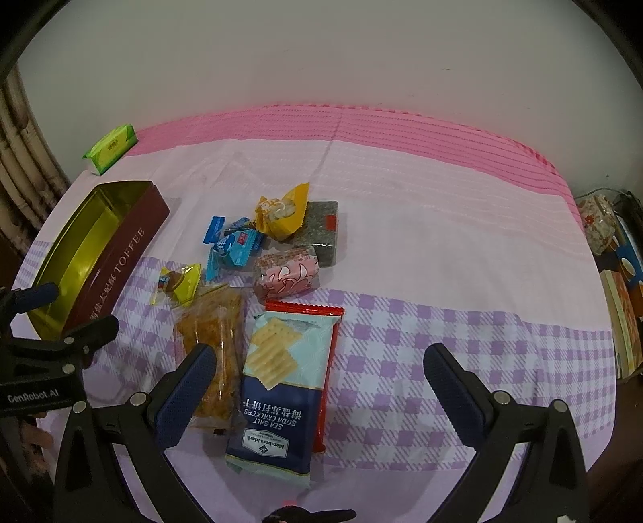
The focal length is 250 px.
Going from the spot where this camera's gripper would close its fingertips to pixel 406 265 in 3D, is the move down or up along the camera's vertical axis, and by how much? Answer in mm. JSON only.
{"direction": "up", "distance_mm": 43}

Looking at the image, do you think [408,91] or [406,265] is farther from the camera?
[408,91]

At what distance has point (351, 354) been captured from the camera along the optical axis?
175 millimetres

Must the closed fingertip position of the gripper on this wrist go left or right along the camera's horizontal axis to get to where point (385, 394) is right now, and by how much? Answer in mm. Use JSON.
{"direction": "right", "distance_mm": 46}

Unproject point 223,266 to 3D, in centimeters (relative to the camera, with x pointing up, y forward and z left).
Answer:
(0.5, 20.8, 8.6)

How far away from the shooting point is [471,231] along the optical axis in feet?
0.78

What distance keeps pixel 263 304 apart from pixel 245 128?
1.120 ft

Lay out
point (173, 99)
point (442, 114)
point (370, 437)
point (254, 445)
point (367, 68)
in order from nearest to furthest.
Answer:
1. point (254, 445)
2. point (370, 437)
3. point (367, 68)
4. point (442, 114)
5. point (173, 99)

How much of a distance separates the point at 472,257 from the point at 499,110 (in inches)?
14.57

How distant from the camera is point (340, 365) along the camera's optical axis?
0.17m

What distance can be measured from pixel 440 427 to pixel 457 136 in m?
0.44

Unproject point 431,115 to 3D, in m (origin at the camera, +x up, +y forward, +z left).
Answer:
(0.302, 0.372, -0.215)

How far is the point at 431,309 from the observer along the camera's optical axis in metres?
0.19

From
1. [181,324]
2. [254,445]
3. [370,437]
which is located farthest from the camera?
[181,324]

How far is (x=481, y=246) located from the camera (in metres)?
0.23

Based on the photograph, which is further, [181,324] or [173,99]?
[173,99]

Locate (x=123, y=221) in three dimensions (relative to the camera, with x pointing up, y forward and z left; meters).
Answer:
(0.054, 0.198, 0.210)

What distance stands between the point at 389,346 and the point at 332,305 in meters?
0.06

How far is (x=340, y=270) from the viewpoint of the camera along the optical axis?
0.707ft

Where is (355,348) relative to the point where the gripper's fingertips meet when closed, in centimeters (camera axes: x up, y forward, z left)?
(-2.0, 4.9, -2.5)

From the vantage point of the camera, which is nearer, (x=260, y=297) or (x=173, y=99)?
(x=260, y=297)

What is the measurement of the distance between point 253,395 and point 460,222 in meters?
0.26

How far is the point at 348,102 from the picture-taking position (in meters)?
0.39

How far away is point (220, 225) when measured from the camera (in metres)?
0.23

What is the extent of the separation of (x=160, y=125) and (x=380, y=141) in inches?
21.55

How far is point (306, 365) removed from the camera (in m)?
0.15

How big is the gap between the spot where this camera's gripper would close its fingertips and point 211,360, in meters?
0.06
